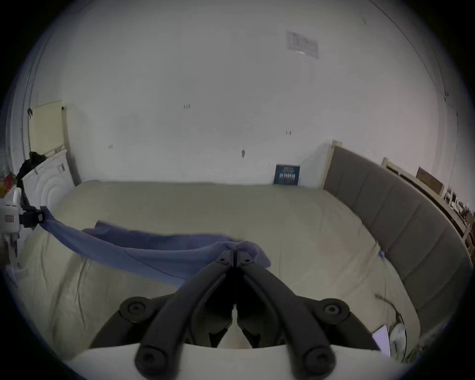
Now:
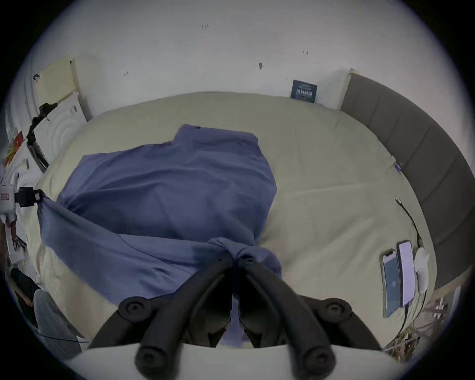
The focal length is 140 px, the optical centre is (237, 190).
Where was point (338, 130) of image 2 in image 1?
[320, 231]
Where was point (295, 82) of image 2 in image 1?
[277, 166]
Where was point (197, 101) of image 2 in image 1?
[182, 202]
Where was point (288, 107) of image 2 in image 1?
[271, 207]
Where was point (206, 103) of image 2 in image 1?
[190, 207]
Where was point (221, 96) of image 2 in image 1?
[205, 194]
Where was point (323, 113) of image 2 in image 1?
[306, 205]
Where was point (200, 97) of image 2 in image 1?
[185, 193]
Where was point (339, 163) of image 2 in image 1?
[316, 286]
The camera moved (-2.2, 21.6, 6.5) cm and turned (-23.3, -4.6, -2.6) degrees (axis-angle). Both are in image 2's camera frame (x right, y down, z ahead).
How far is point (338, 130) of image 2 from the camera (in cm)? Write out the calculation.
Same point in image 1: (320, 231)
Lens distortion: too large to triangulate
Depth ≈ 42.6 cm
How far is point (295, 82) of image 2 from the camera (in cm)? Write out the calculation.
Same point in image 1: (277, 166)
Lens distortion: too large to triangulate
Depth ≈ 68.2 cm
